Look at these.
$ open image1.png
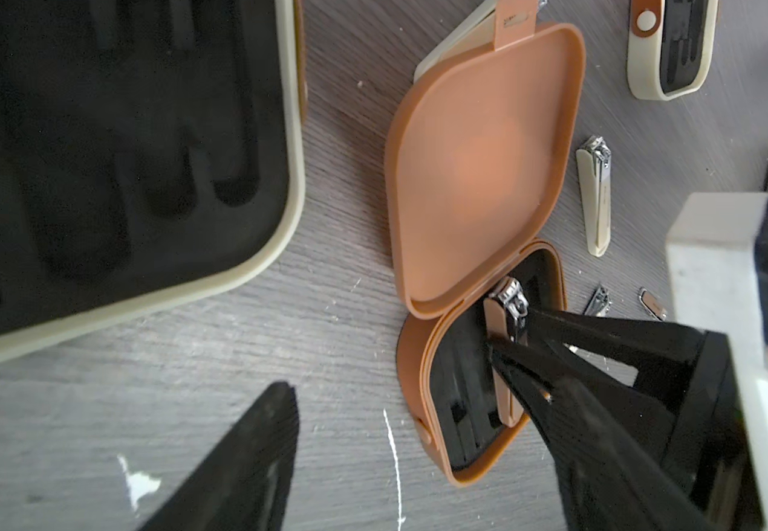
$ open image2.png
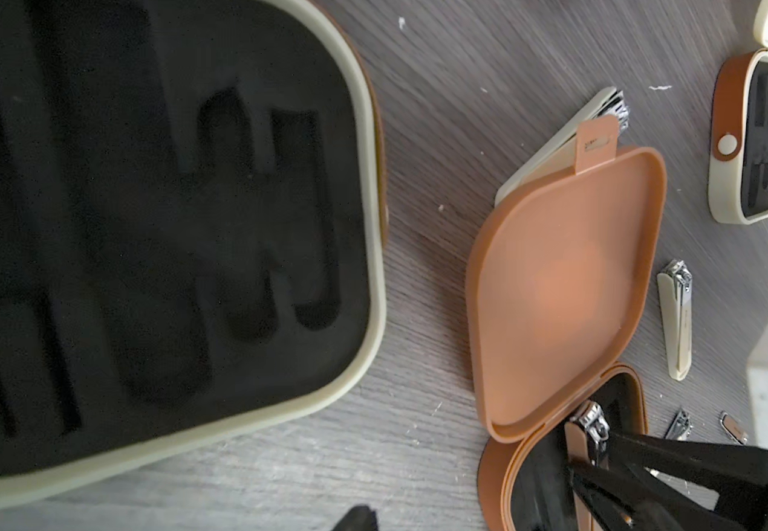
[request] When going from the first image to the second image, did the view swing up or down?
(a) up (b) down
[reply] a
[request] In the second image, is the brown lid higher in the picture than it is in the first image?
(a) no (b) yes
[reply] a
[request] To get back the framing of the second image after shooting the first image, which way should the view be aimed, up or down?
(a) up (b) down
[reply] a
